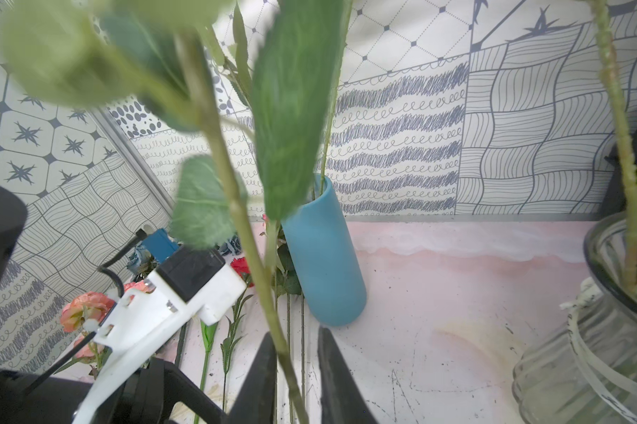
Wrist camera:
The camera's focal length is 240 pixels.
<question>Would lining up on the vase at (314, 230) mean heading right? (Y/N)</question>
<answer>Y</answer>
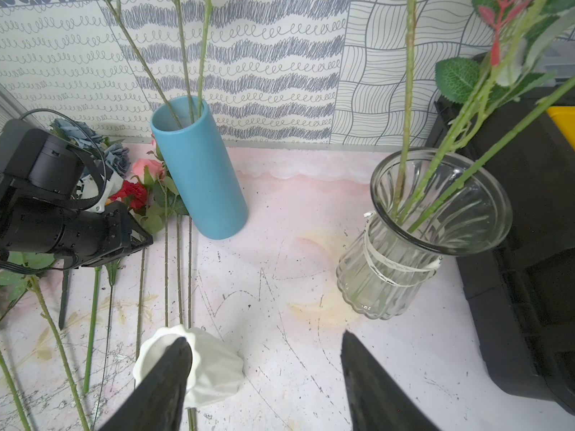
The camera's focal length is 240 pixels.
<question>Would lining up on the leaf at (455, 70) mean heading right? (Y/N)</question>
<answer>Y</answer>
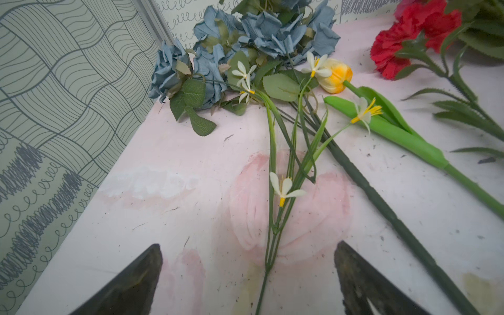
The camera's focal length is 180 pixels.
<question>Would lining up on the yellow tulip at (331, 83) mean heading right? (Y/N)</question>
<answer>Y</answer>
